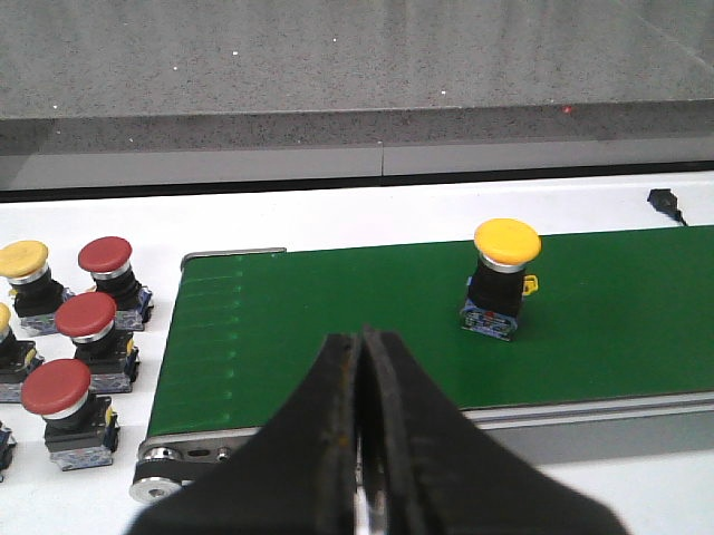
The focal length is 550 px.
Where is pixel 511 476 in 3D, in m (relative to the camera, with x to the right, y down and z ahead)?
(0.018, 0.028, 0.065)

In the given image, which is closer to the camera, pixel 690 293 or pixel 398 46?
pixel 690 293

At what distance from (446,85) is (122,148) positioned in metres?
0.342

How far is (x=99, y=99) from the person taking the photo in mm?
555

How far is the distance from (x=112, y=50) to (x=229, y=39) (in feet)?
0.449

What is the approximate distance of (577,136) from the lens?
1.899 ft

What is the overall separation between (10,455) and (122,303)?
12.3 cm

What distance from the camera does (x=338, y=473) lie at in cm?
6.6

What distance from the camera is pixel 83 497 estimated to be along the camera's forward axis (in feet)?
1.143

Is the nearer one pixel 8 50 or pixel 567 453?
pixel 567 453

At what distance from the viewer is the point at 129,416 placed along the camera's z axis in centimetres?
39.2

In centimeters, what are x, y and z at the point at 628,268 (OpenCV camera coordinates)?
(20.0, 1.9, 40.7)

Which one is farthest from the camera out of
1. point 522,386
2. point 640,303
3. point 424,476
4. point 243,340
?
point 640,303

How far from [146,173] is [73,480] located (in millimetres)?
324

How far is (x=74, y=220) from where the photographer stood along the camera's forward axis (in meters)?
0.560

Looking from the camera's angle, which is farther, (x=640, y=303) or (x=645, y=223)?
(x=645, y=223)

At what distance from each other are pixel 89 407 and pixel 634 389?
0.330m

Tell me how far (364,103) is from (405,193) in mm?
108

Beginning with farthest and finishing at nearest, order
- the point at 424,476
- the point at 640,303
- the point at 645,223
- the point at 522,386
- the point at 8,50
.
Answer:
the point at 8,50
the point at 645,223
the point at 640,303
the point at 522,386
the point at 424,476

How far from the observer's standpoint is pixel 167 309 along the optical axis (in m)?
0.468

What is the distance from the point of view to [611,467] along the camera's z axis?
36.1 cm

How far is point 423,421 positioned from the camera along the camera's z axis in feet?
0.257

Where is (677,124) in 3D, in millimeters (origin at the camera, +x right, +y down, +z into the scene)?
(338, -125, 583)
